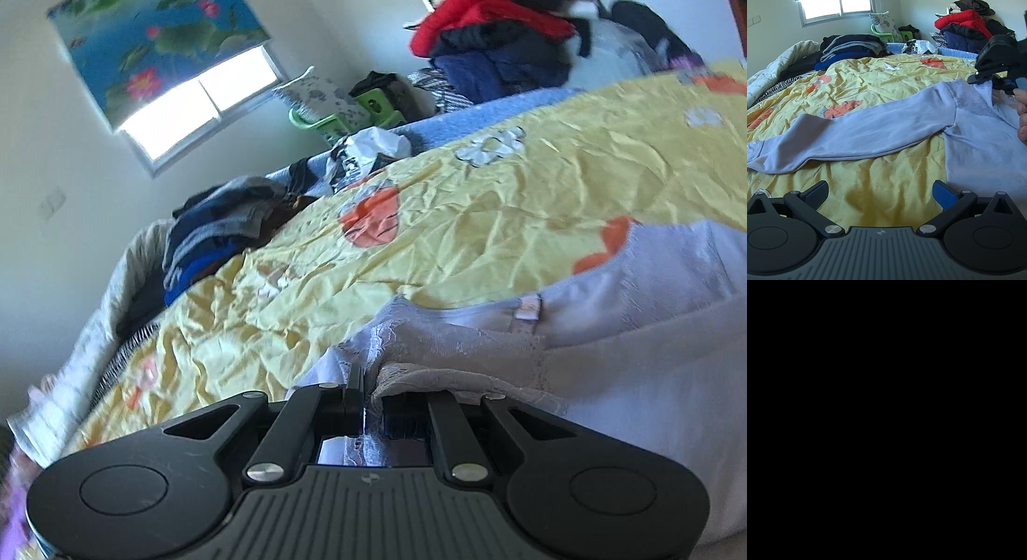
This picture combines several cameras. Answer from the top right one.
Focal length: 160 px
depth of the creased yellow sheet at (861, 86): 15 inches.
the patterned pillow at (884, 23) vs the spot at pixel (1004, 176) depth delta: 60 inches.
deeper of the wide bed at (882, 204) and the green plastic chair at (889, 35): The green plastic chair.
